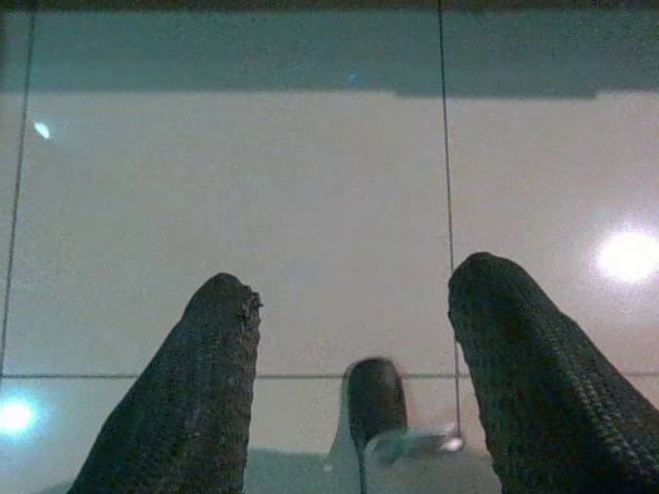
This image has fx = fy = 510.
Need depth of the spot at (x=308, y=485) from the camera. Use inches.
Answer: 23.2 inches
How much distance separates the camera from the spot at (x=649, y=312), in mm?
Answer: 640 millimetres
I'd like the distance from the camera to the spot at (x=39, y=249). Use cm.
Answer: 64.2 centimetres
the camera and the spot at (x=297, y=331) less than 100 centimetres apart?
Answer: yes
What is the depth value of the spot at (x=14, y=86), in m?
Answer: 0.677 metres
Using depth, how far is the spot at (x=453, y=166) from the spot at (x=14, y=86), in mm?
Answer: 589 millimetres
